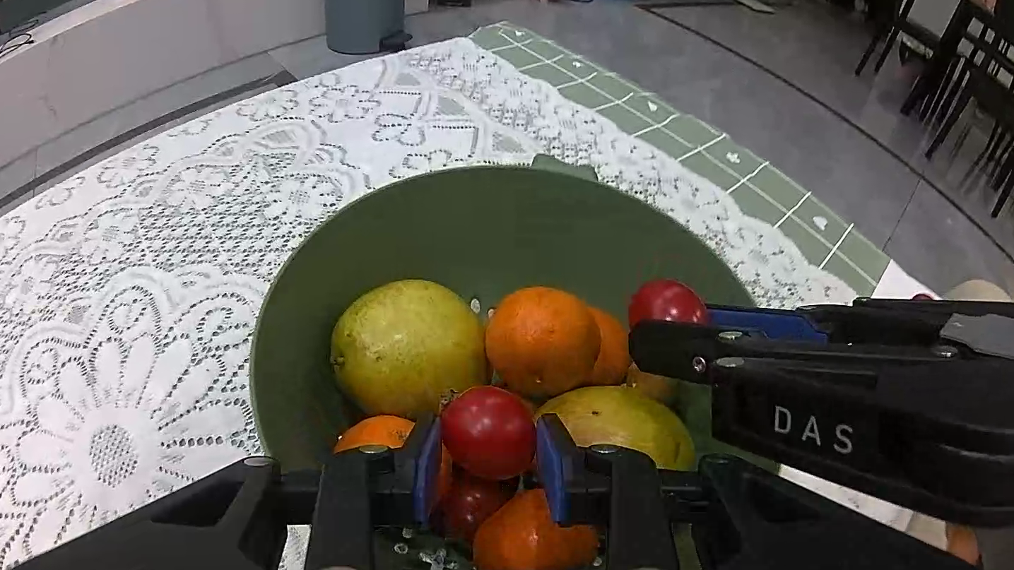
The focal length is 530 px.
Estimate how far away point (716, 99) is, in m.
1.508
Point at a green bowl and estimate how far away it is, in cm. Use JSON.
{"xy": [493, 230], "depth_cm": 26.3}
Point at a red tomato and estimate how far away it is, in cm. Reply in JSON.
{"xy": [485, 424], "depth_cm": 14.7}
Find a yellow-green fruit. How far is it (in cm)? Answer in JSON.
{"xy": [407, 345], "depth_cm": 20.2}
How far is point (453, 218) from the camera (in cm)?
25.2
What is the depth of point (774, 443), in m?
0.098
